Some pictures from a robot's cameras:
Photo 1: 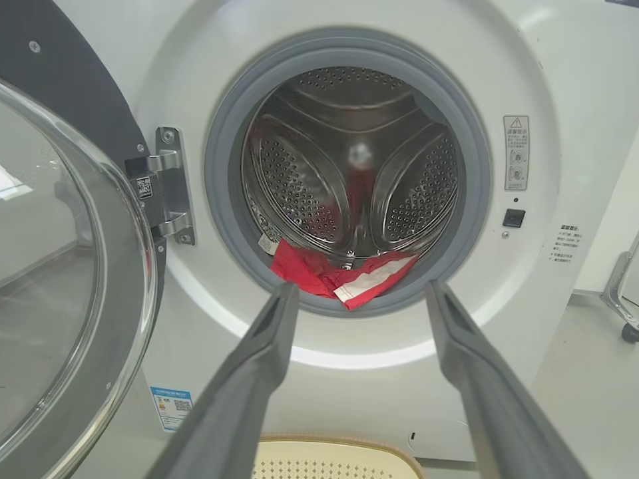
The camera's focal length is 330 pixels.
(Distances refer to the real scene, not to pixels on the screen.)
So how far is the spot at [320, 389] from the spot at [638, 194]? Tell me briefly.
99 cm
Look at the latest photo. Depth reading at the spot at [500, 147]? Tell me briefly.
Approximately 30 cm.
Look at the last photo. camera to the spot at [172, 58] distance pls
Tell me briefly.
Maybe 31 cm.
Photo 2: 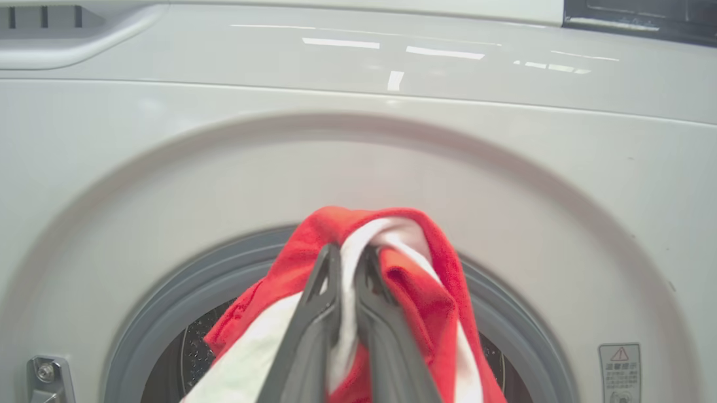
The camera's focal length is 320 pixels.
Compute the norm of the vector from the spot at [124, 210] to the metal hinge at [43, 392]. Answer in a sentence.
It's about 13 cm.
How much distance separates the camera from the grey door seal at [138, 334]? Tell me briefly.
Around 17 cm.
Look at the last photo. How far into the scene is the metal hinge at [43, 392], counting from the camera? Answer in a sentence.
It's roughly 17 cm from the lens.
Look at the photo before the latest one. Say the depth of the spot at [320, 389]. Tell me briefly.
About 45 cm.
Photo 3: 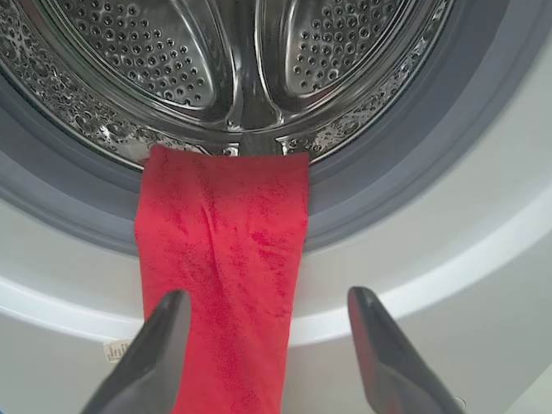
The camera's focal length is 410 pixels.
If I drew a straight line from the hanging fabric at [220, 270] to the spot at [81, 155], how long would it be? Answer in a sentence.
That's roughly 11 cm.
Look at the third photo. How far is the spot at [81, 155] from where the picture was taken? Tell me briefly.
Around 24 cm.
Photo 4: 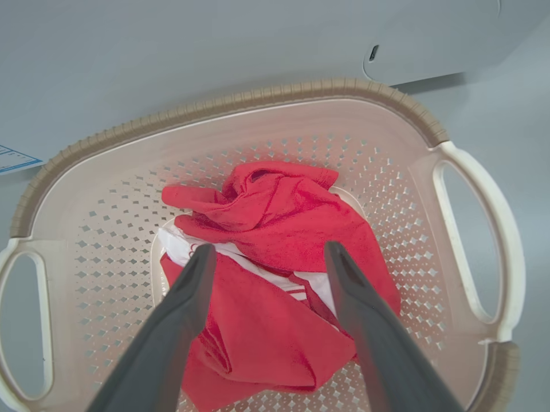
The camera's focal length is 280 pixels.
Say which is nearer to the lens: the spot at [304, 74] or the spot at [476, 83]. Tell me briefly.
the spot at [304, 74]
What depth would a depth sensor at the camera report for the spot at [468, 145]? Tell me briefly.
Roughly 31 cm.
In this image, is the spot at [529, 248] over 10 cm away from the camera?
yes
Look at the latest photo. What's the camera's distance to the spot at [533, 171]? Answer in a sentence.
It's about 31 cm away.
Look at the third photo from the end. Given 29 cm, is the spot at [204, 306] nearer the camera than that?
yes
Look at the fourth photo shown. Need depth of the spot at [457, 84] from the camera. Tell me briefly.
Somewhere near 32 cm.
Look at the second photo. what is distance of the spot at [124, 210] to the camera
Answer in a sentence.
It's 15 cm away.
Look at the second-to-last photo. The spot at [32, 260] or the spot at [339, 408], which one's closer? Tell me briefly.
The spot at [32, 260], by the look of it.
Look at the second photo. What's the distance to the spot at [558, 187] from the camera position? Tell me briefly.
About 15 cm.
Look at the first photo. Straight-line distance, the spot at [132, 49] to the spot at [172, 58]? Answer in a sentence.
The distance is about 4 cm.
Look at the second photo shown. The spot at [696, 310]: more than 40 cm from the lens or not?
no
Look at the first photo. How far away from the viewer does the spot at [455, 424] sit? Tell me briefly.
Maybe 46 cm.
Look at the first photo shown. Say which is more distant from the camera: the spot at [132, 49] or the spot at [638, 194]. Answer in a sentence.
The more distant is the spot at [638, 194].
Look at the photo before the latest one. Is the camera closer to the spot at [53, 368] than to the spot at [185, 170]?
no
